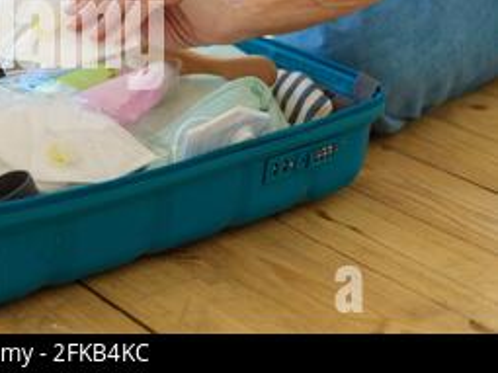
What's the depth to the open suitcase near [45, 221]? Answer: 1.41 metres
